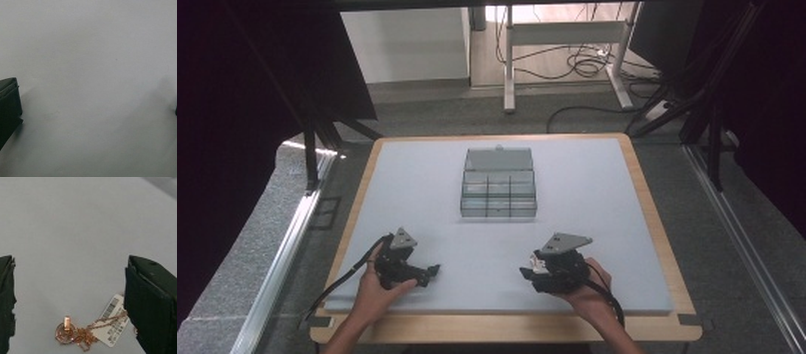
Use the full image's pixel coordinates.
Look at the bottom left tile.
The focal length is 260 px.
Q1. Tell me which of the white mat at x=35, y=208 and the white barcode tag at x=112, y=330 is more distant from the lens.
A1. The white mat

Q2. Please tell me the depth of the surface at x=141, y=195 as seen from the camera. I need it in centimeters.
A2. About 21.6 cm

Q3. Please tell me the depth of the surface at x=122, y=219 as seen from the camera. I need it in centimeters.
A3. About 20.2 cm

